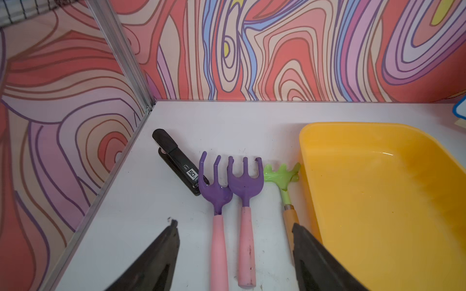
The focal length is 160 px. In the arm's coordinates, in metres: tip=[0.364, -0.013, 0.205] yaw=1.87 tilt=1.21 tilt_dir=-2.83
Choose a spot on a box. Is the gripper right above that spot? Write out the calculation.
Box: at (378, 191)
Where the gripper would land: (237, 274)
Gap right in the picture: about 0.268 m
Gap up in the picture: about 0.117 m
Picture right, in the arm's axes = (cos(yaw), sin(yaw)) = (cos(1.87), sin(1.87)) = (-0.295, 0.956)
Picture up, in the arm's axes = (-sin(yaw), cos(yaw)) = (-0.956, -0.295)
Move = gap right * picture right + gap up * picture up = 0.268 * (-0.295, 0.956) + 0.117 * (-0.956, -0.295) = (-0.191, 0.222) m
New position = tip + move = (0.364, -0.013) + (-0.191, 0.222) = (0.173, 0.209) m
Length of the move = sqrt((-0.191)^2 + 0.222^2) = 0.293 m
Lined up (within 0.02 m)? 0.293 >= 0.02, so no
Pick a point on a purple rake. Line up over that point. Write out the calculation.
Purple rake: at (218, 194)
Where the gripper would land: (237, 274)
Gap right in the picture: about -0.032 m
Gap up in the picture: about 0.108 m
Picture right, in the arm's axes = (cos(yaw), sin(yaw)) = (cos(1.87), sin(1.87)) = (-0.295, 0.956)
Picture up, in the arm's axes = (-sin(yaw), cos(yaw)) = (-0.956, -0.295)
Move = gap right * picture right + gap up * picture up = -0.032 * (-0.295, 0.956) + 0.108 * (-0.956, -0.295) = (-0.094, -0.062) m
New position = tip + move = (0.364, -0.013) + (-0.094, -0.062) = (0.270, -0.075) m
Length of the move = sqrt((-0.094)^2 + (-0.062)^2) = 0.113 m
Already lined up (within 0.02 m)? 0.113 >= 0.02, so no
